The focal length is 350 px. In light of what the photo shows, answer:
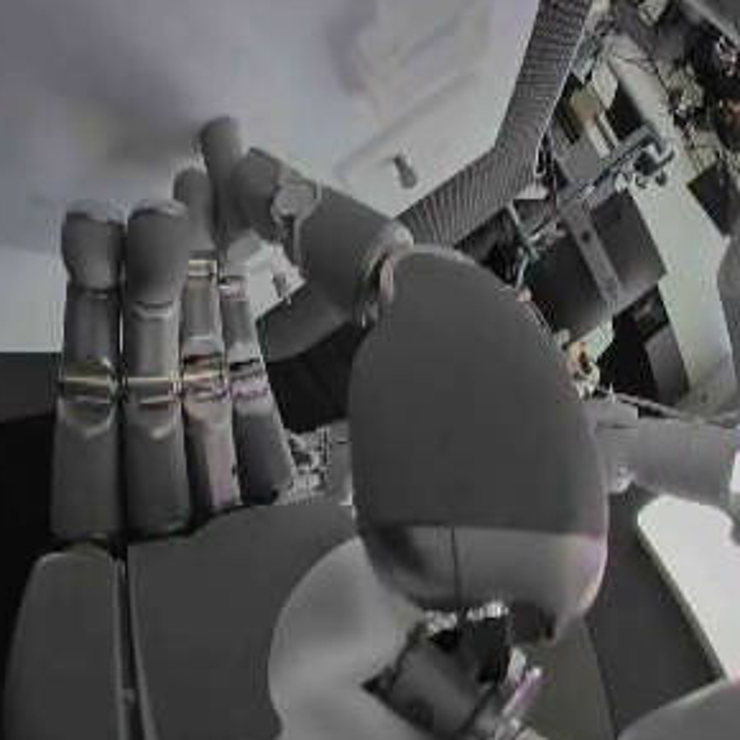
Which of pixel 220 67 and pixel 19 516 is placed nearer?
pixel 220 67

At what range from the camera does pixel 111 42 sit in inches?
2.33

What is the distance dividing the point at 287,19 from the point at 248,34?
0.02m

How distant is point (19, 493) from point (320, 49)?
0.41 m

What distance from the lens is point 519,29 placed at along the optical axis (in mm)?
171

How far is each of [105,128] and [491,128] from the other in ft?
1.04

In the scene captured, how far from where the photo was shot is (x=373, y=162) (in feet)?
0.72

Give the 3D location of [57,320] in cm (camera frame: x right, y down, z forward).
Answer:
(-18.9, -1.7, 15.2)

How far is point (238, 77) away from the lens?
103 millimetres

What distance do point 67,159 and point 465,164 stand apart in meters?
0.36

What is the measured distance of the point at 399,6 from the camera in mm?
115

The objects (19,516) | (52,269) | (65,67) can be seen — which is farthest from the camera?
(19,516)

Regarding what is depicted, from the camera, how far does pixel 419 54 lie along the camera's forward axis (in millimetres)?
148

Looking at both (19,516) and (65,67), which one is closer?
(65,67)

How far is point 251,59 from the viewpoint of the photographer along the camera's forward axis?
0.329ft

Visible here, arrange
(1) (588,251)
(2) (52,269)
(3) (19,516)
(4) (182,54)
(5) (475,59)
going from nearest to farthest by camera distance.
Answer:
(4) (182,54) → (2) (52,269) → (5) (475,59) → (3) (19,516) → (1) (588,251)

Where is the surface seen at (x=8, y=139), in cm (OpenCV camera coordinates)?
(-10.7, -5.2, 5.4)

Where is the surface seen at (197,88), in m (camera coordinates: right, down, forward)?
(-0.060, -0.081, 0.095)

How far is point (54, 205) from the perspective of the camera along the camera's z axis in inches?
3.45

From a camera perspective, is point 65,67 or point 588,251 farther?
point 588,251

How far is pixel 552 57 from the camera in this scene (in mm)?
237

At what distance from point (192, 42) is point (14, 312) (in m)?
0.16
